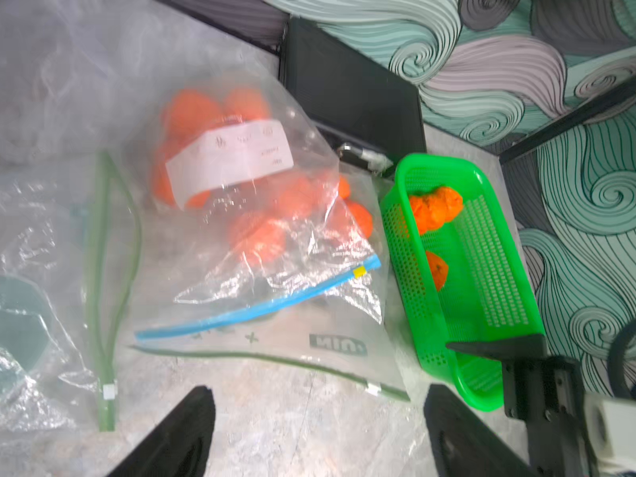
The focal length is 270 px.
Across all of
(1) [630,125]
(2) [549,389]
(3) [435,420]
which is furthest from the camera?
(1) [630,125]

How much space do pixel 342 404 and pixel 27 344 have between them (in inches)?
13.73

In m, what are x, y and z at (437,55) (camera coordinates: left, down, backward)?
(-0.243, -0.350, -0.547)

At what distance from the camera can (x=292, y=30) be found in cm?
45.1

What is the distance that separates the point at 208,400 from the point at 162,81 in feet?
1.409

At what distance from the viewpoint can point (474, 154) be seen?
0.751 meters

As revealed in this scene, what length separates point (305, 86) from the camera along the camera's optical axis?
419 mm

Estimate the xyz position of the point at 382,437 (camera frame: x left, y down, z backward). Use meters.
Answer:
(-0.093, 0.268, -0.380)

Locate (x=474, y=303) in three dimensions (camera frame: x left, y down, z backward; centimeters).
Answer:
(-31.8, 12.4, -54.0)

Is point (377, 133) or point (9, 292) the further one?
point (377, 133)

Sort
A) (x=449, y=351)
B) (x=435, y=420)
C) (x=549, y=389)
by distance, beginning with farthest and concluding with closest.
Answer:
(x=449, y=351), (x=549, y=389), (x=435, y=420)

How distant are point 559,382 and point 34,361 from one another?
0.475 meters

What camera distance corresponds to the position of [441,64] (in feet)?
1.856

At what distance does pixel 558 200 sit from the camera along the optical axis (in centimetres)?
69.9

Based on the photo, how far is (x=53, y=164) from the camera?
295 millimetres

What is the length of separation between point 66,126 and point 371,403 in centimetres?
51.2

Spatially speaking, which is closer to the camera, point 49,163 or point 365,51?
point 49,163

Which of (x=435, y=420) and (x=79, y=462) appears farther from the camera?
(x=79, y=462)

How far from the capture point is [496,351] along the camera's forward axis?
25.3 centimetres

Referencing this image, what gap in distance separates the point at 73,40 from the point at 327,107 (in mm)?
338

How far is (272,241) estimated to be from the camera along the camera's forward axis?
0.280 m

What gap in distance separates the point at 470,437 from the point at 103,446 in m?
0.332

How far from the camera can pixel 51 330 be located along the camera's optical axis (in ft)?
0.839
